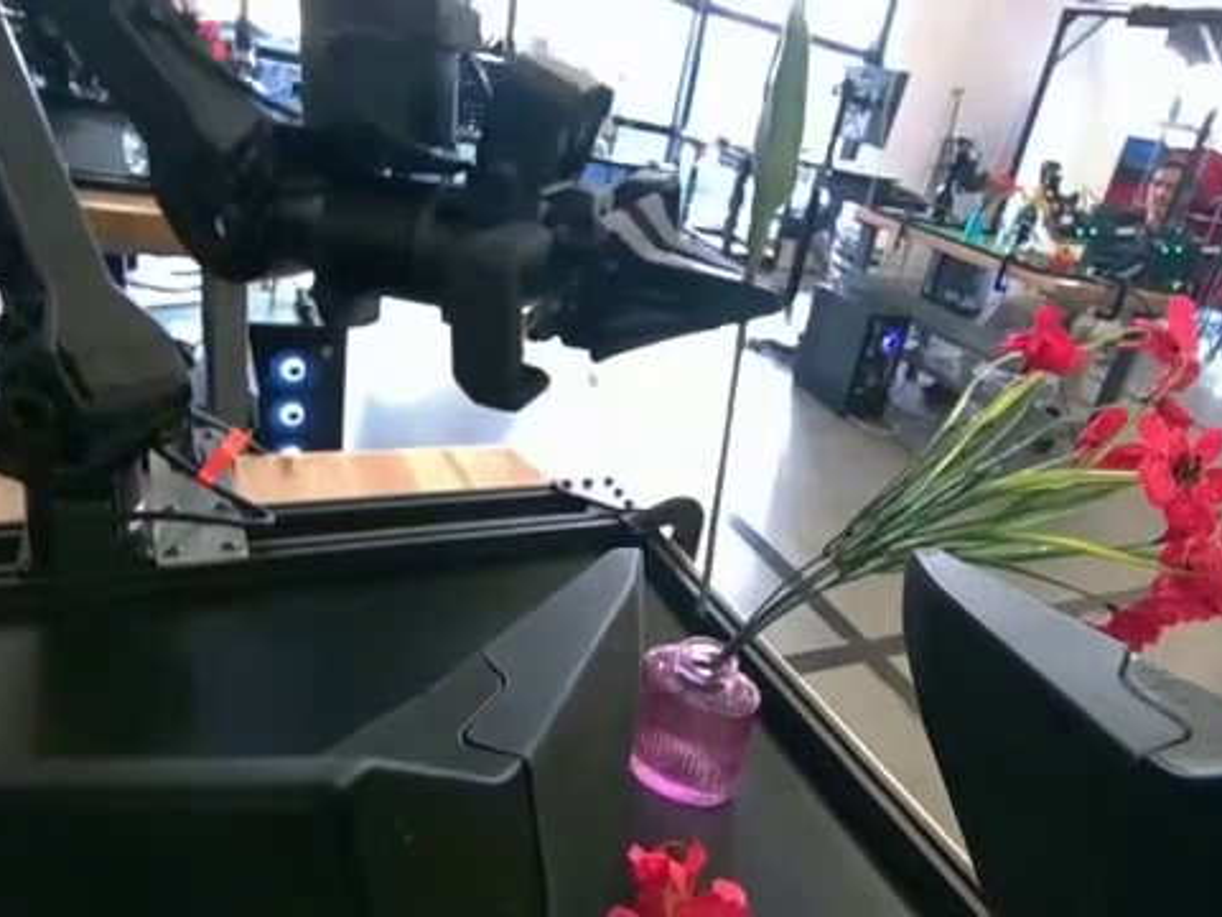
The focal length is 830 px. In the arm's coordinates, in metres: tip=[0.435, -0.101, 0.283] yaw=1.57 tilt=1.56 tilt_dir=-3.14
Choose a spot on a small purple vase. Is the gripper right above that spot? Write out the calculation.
Small purple vase: pixel (701, 701)
Going straight down, the gripper lands: below the picture
Gap right in the picture ≈ 0.027 m
Gap up in the picture ≈ 0.255 m
Picture right, in the arm's axes = (cos(yaw), sin(yaw)) = (cos(1.57), sin(1.57)) = (0.001, 1.000)
Picture up, in the arm's axes = (-sin(yaw), cos(yaw)) = (-1.000, 0.001)
Move = gap right × picture right + gap up × picture up = 0.027 × (0.001, 1.000) + 0.255 × (-1.000, 0.001) = (-0.255, 0.027) m
New position = tip + move = (0.435, -0.101) + (-0.255, 0.027) = (0.180, -0.074) m
Distance to move = √((-0.255)² + 0.027²) = 0.256 m
Lined up (within 0.02 m)? 0.256 ≥ 0.02, so no
